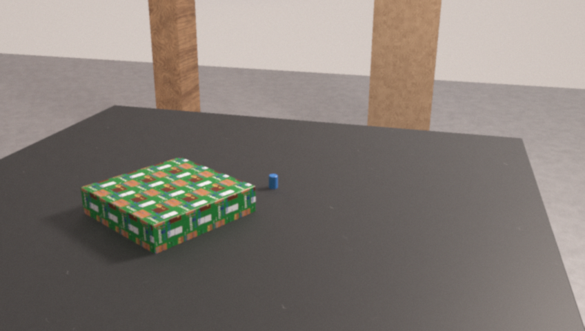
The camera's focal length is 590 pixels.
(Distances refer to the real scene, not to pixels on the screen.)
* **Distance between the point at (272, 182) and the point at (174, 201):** 23.5 centimetres
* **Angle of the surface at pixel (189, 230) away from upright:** 0°
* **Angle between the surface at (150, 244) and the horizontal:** 90°
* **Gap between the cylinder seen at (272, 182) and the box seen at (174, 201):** 9.1 centimetres
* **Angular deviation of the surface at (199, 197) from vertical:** 90°
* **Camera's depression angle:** 21°
